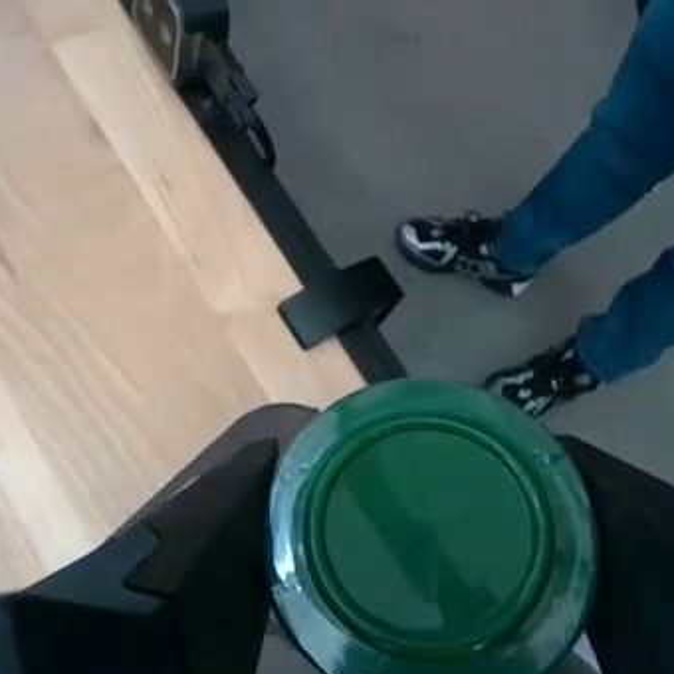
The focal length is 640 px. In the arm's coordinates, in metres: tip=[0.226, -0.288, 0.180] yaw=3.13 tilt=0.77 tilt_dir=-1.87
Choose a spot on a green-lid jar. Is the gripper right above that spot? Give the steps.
Green-lid jar: at (431, 534)
Where the gripper would land: (407, 475)
Error right in the image ≈ -0.006 m, ignoring height (the point only appears right of the landing spot because of the viewpoint)
Error up in the image ≈ -0.013 m
Image right, in the arm's axes = (cos(yaw), sin(yaw)) = (cos(3.13), sin(3.13)) = (-1.000, 0.012)
Image up, in the arm's axes = (-sin(yaw), cos(yaw)) = (-0.012, -1.000)
Move = error right × image right + error up × image up = -0.006 × (-1.000, 0.012) + (-0.013) × (-0.012, -1.000) = (0.006, 0.013) m
Target = tip + move = (0.226, -0.288) + (0.006, 0.013) = (0.232, -0.275) m
Distance to move = √(0.006² + 0.013²) = 0.014 m
Lined up (within 0.02 m)? 0.014 < 0.02, so yes
